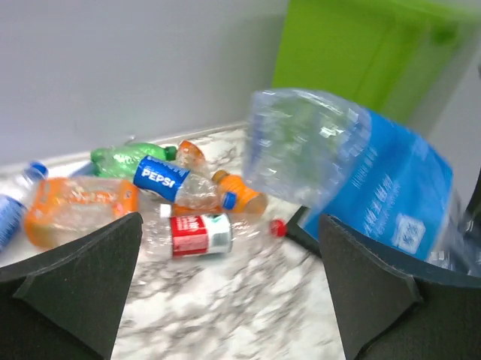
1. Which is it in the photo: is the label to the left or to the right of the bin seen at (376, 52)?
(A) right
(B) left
B
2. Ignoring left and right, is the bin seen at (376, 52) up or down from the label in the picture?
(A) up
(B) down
A
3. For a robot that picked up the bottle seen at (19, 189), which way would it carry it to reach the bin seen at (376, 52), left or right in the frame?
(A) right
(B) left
A
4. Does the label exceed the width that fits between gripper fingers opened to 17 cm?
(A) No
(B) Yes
A
